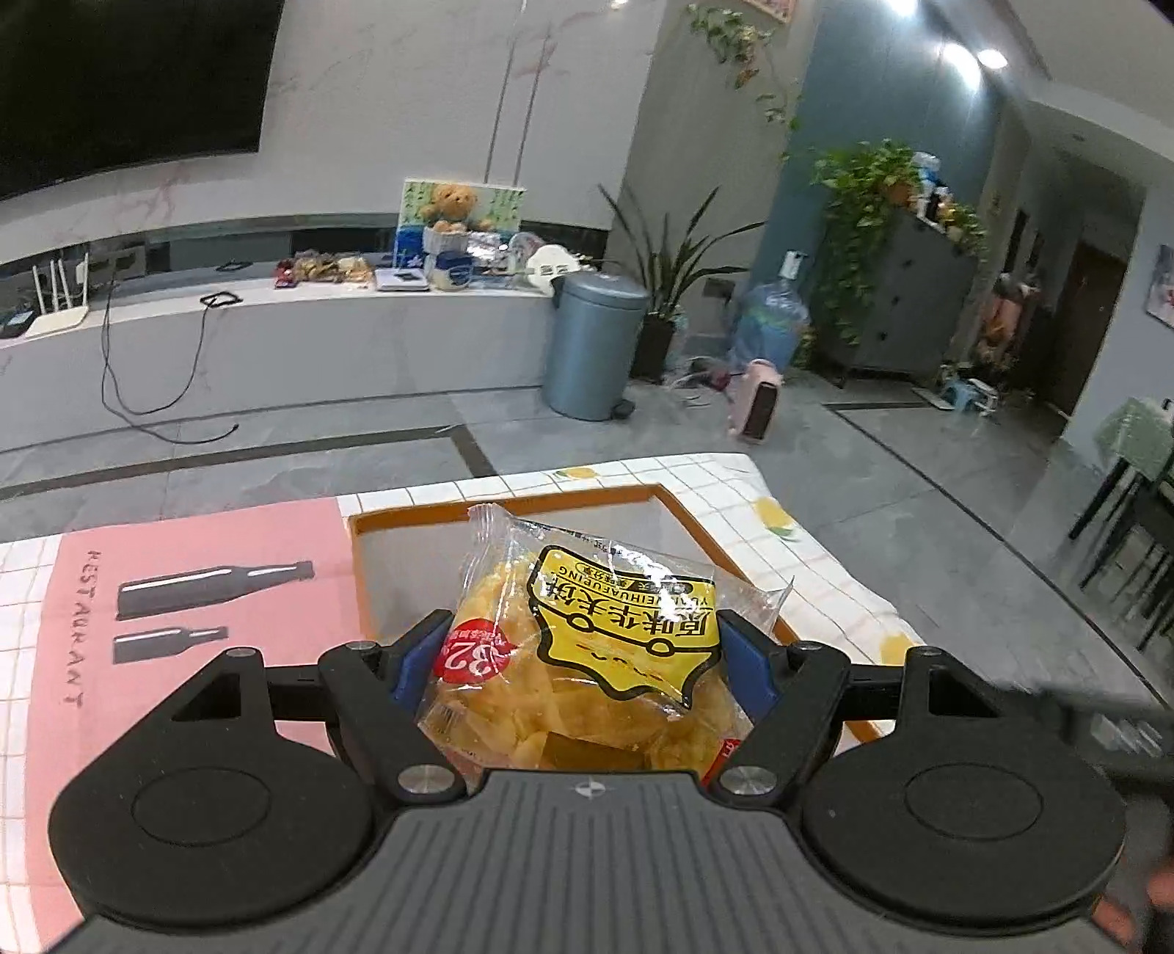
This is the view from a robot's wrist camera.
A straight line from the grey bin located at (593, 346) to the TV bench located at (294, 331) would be 797 millimeters long.
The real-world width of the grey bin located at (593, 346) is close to 261 millimeters.
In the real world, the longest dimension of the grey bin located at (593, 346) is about 426 millimeters.
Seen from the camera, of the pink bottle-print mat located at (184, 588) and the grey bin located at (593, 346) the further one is the grey bin.
